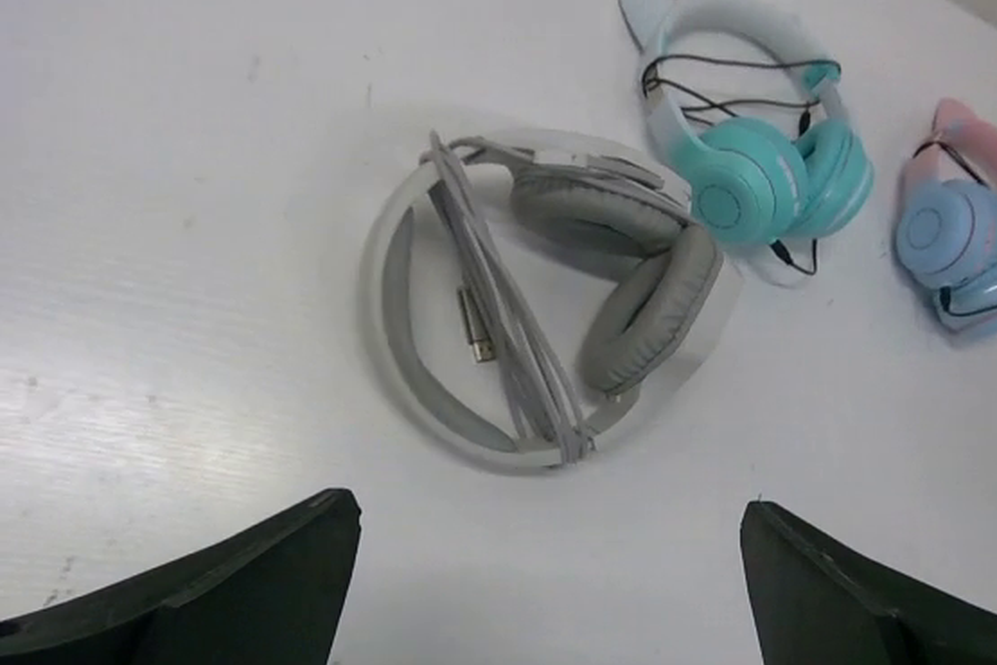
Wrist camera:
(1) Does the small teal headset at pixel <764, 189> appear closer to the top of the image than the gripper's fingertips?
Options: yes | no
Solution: yes
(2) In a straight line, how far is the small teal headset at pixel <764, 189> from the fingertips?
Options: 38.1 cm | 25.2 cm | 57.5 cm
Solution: 38.1 cm
